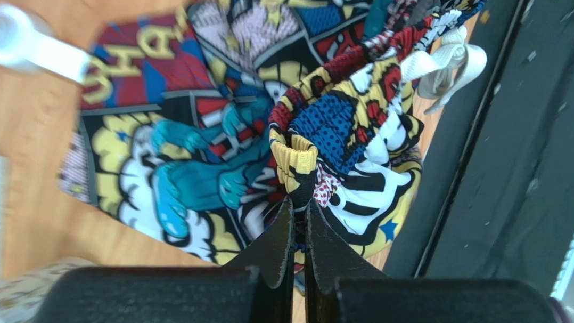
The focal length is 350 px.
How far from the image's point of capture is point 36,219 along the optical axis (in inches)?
14.35

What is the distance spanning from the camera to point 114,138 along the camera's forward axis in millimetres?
349

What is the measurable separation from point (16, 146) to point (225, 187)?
0.741 feet

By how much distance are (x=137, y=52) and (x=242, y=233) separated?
19.9 cm

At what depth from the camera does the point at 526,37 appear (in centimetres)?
31.5

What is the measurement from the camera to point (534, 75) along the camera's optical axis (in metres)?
0.31

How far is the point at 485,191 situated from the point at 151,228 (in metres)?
0.33

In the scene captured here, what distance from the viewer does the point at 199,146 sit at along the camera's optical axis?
0.31 metres

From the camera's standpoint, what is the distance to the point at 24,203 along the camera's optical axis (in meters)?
0.36

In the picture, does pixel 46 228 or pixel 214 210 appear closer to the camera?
pixel 214 210

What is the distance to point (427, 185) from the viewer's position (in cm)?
33.1

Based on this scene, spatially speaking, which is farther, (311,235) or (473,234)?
(473,234)

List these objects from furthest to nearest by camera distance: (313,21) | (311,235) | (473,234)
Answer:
(473,234), (313,21), (311,235)

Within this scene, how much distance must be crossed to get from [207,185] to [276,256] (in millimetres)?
254

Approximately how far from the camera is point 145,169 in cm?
34.1

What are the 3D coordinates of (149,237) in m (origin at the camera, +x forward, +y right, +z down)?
(0.353, -0.138, 0.077)

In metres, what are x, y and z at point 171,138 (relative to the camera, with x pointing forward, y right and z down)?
(0.314, -0.103, -0.020)
